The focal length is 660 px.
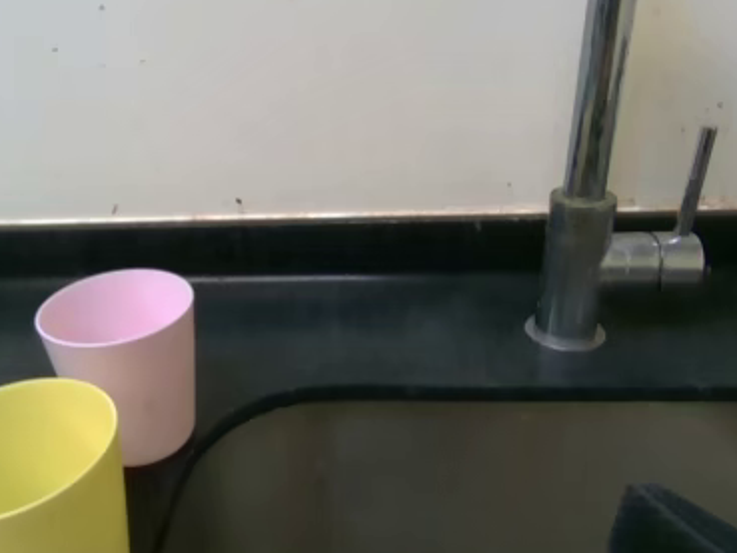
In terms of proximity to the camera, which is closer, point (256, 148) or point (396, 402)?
point (396, 402)

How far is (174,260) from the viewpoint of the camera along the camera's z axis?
504 millimetres

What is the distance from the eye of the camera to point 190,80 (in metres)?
0.48

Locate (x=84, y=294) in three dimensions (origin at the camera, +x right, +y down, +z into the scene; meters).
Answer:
(-0.150, 0.010, 0.332)

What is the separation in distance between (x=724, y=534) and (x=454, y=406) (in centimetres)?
31.5

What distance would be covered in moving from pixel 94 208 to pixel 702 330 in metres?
0.46

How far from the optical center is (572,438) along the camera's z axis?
40.0cm

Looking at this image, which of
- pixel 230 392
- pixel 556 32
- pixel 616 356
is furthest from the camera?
pixel 556 32

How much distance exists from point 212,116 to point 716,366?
0.38 metres

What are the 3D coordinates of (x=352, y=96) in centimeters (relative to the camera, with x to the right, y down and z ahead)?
(-1.3, -13.5, 49.3)

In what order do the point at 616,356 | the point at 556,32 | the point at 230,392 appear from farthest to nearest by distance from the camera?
the point at 556,32
the point at 616,356
the point at 230,392

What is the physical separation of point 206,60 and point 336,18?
3.95 inches

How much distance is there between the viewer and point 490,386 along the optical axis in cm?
39.7

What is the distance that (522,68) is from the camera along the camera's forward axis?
19.40 inches

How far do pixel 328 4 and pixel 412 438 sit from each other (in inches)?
12.03

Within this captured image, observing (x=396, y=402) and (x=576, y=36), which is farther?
(x=576, y=36)

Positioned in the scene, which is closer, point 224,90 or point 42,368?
point 42,368

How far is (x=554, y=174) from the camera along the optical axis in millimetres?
524

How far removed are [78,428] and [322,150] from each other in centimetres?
30.8

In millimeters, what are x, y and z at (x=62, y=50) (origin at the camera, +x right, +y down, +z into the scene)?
(-229, -170, 466)

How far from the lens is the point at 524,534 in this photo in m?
0.40

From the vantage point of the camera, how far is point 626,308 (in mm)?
491

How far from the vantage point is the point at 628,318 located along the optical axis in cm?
47.9
